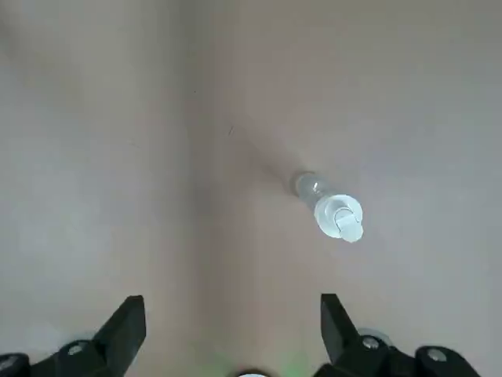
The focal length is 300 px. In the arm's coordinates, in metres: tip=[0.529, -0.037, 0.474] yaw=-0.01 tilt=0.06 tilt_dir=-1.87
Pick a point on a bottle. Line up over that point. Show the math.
Bottle: at (337, 211)
Spot straight below the gripper: (252, 177)
Gap right in the image ~ 0.110 m
Gap up in the image ~ -0.012 m
Image right, in the arm's axes = (cos(yaw), sin(yaw)) = (cos(-0.01), sin(-0.01)) = (1.000, -0.010)
Image up, in the arm's axes = (-sin(yaw), cos(yaw)) = (0.010, 1.000)
Move = gap right * image right + gap up * image up = 0.110 * (1.000, -0.010) + (-0.012) * (0.010, 1.000) = (0.110, -0.013) m
Goal = tip + move = (0.529, -0.037) + (0.110, -0.013) = (0.639, -0.050) m
Length of the move = sqrt(0.110**2 + (-0.013)**2) = 0.111 m
Lined up to begin with (within 0.02 m)? 0.111 >= 0.02, so no
